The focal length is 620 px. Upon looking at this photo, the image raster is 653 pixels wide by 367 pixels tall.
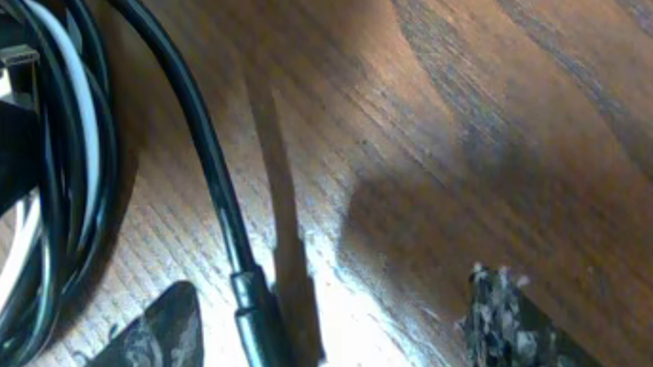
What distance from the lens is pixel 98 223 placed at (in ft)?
0.458

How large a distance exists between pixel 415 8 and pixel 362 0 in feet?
0.036

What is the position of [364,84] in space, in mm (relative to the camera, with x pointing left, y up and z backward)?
(-7, 19, -120)

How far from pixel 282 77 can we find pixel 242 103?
11 mm

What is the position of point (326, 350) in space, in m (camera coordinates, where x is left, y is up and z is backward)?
(0.000, -0.032, -0.125)

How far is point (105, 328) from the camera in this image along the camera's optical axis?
0.144m

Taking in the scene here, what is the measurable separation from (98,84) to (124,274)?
0.142 feet

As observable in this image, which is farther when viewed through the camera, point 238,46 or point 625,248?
point 238,46

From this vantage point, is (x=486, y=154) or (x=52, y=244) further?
(x=52, y=244)

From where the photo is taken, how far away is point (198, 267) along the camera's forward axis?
0.441 feet

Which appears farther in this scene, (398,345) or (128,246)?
(128,246)

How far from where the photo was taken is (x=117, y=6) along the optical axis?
130 millimetres

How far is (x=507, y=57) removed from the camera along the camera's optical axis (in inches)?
4.33

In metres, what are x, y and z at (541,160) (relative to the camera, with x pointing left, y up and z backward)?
(-0.038, 0.004, -0.109)

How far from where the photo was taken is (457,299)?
0.115m

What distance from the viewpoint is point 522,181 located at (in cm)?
11.0

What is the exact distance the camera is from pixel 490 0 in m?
0.110

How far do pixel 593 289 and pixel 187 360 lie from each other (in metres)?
0.067

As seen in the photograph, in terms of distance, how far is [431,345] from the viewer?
11.7 centimetres
